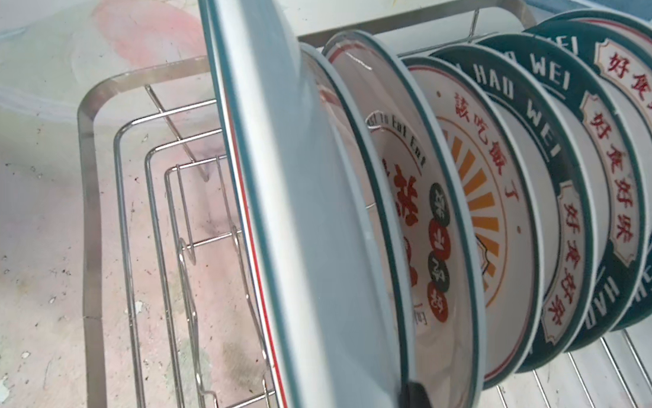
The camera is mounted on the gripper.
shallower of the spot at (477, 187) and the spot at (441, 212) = The spot at (441, 212).
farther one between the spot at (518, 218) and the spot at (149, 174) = The spot at (149, 174).
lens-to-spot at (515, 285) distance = 148 millimetres.
